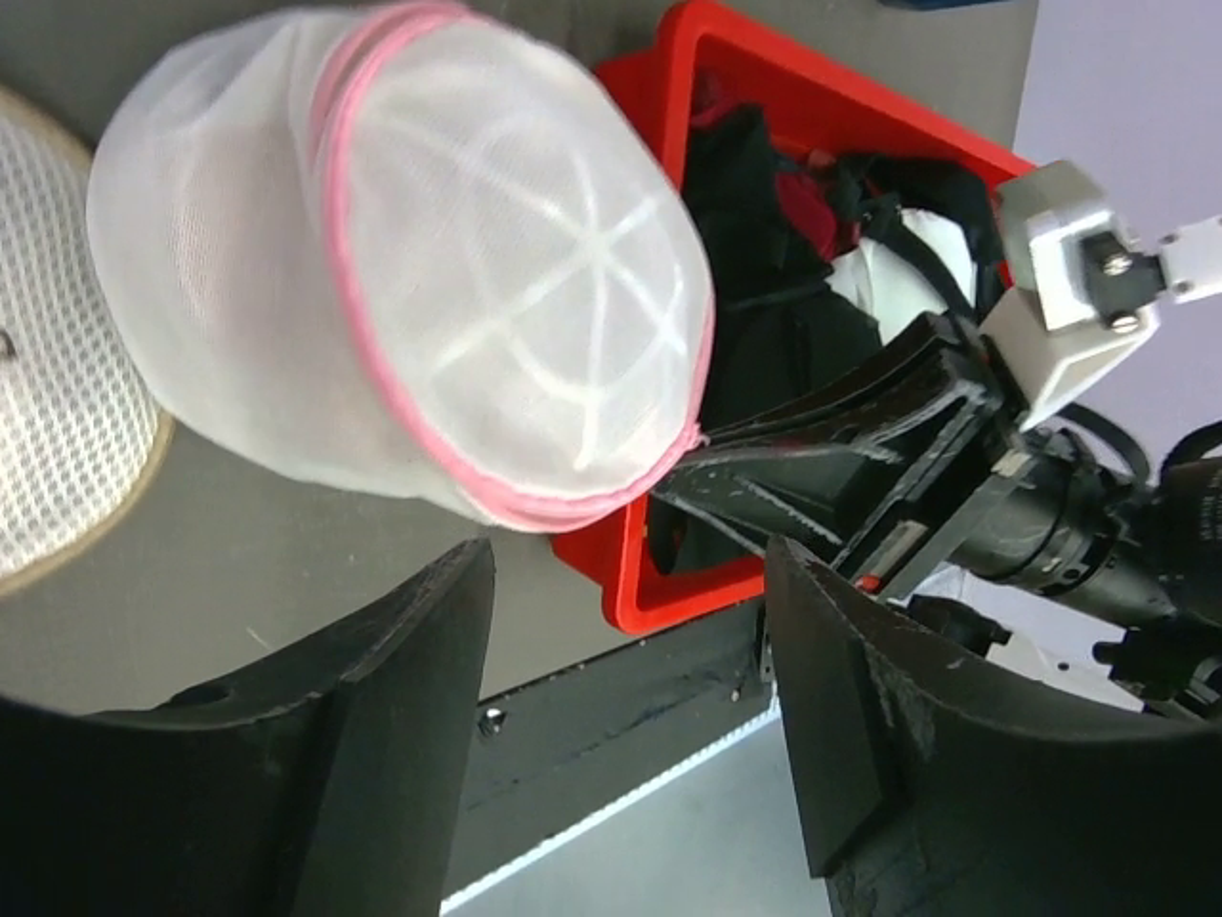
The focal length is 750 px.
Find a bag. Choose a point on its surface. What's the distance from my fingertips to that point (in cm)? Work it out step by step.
Where the fingertips would meet: at (625, 556), depth ≈ 14.9 cm
Bag: at (396, 256), depth ≈ 18.5 cm
Ahead = object depth - fingertip depth = 18.5 - 14.9 = 3.6 cm
Right of the fingertips ≈ -5.7 cm
Down from the fingertips ≈ -6.9 cm
Distance = √(ahead² + right² + down²) = √(3.6² + (-5.7)² + (-6.9)²) = 9.6 cm
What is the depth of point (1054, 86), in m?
0.72
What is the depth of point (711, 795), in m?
0.61
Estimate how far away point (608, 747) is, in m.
0.50
